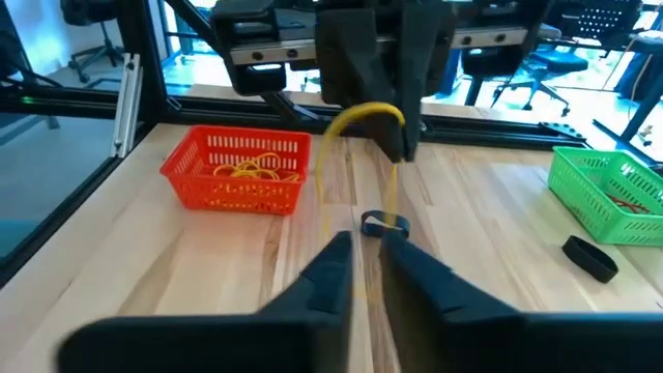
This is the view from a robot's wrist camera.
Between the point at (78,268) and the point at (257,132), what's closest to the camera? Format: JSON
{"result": "point at (78,268)"}
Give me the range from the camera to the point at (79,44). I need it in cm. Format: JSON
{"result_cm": 272.2}
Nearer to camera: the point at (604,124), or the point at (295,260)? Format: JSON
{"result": "point at (295,260)"}
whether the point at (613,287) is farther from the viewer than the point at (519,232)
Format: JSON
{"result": false}
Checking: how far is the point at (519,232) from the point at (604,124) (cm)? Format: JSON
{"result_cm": 332.0}
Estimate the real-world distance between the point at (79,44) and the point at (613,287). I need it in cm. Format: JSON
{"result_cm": 361.0}
